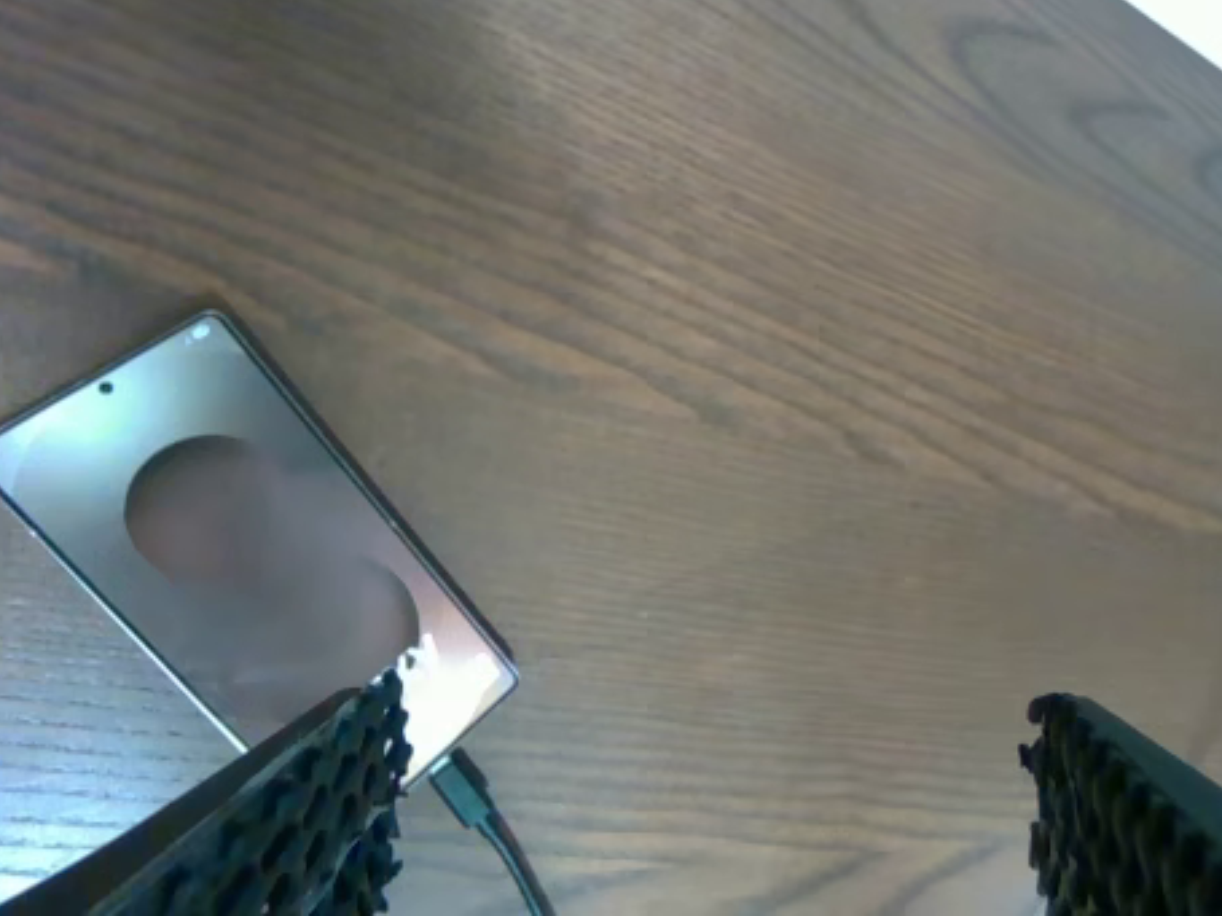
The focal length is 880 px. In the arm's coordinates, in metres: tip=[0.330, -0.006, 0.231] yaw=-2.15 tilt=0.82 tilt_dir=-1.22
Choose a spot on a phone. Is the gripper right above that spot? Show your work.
Phone: pixel (175, 474)
Going straight down, the gripper lands at: (356, 630)
Error right in the picture ≈ -0.056 m
Error up in the picture ≈ 0.048 m
Picture right, in the arm's axes = (cos(yaw), sin(yaw)) = (cos(-2.15), sin(-2.15)) = (-0.547, -0.837)
Picture up, in the arm's axes = (-sin(yaw), cos(yaw)) = (0.837, -0.547)
Move = error right × picture right + error up × picture up = -0.056 × (-0.547, -0.837) + 0.048 × (0.837, -0.547) = (0.071, 0.021) m
Target = tip + move = (0.330, -0.006) + (0.071, 0.021) = (0.401, 0.015) m
Length of the move = √(0.071² + 0.021²) = 0.074 m
Lined up (within 0.02 m)? 0.074 ≥ 0.02, so no
